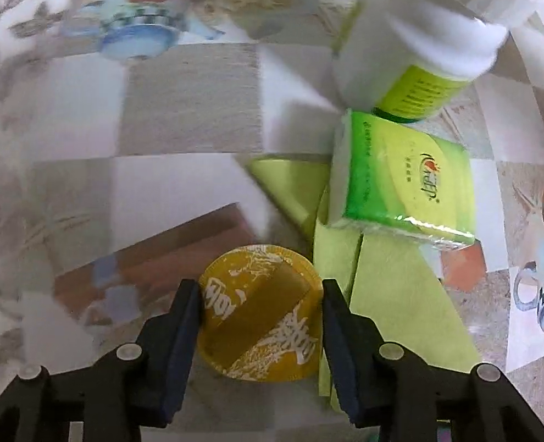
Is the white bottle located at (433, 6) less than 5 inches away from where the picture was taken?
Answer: Yes
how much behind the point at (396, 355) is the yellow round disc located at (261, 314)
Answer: 1.2 inches
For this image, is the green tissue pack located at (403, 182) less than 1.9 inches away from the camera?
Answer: No
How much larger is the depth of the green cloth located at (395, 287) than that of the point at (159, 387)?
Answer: 2.3 inches
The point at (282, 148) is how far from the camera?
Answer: 5.7 inches
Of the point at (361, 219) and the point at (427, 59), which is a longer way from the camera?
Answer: The point at (361, 219)
